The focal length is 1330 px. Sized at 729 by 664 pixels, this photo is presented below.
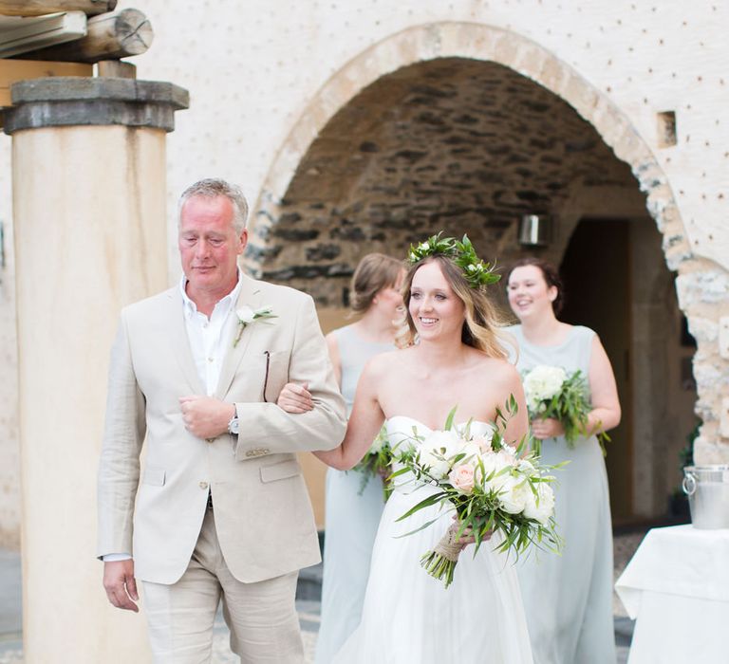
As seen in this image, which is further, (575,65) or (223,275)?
(575,65)

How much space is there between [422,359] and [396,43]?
15.7 feet

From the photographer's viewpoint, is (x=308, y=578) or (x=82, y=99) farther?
(x=308, y=578)

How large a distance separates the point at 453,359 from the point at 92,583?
1987mm

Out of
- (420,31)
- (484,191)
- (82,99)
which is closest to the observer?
(82,99)

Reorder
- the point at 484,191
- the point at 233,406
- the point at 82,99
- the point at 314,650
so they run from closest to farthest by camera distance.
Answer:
the point at 233,406 → the point at 82,99 → the point at 314,650 → the point at 484,191

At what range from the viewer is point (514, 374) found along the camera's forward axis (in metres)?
4.08

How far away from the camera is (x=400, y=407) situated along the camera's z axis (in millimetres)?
4082

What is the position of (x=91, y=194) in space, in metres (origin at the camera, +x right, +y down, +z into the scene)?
(-1.09, -0.55, 5.27)

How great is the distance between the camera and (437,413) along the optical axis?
402 cm

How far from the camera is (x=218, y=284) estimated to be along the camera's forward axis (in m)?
3.73

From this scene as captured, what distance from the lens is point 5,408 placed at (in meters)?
11.4

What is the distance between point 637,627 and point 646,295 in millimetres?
6961

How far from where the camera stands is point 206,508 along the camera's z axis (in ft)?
12.2

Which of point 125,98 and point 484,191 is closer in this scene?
point 125,98

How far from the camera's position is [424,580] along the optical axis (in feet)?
12.8

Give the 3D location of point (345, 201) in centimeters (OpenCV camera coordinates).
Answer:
(-14, -99, 1004)

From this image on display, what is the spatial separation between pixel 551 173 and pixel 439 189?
3.49 feet

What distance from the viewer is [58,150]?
5277mm

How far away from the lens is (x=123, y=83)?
5223mm

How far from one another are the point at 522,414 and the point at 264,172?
232 inches

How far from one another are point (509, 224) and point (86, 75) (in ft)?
19.5

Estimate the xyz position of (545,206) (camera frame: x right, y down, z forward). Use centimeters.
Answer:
(152, -106, 1112)
